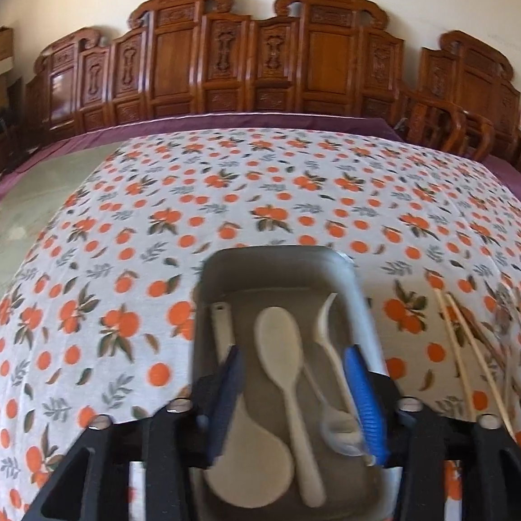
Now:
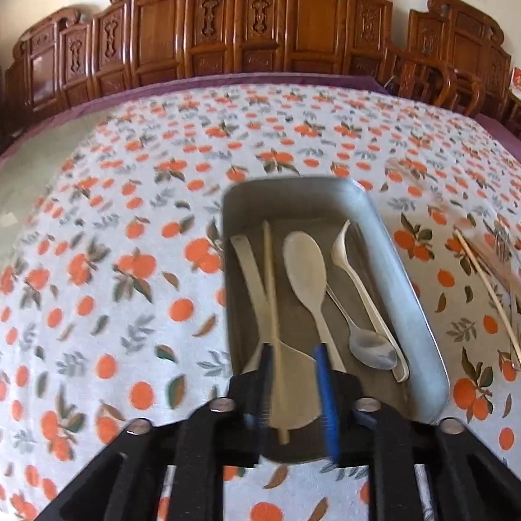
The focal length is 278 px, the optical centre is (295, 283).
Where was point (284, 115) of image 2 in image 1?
[285, 164]
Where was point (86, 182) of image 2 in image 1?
[85, 223]
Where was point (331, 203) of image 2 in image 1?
[317, 273]
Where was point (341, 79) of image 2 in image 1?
[351, 121]
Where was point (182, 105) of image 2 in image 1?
[186, 147]
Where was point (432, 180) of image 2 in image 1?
[433, 238]
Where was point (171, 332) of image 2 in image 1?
[148, 396]
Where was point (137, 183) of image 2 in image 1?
[131, 231]
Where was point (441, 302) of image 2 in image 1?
[427, 379]
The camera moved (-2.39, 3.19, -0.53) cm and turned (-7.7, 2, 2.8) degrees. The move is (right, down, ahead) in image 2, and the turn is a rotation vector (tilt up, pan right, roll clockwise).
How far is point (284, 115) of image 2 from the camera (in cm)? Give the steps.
Match in image 1: (285, 164)
Lens distortion: too large to triangulate
Depth ≈ 42.1 cm
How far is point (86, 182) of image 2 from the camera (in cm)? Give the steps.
Match in image 1: (85, 223)
Lens distortion: too large to triangulate
Depth ≈ 29.8 cm
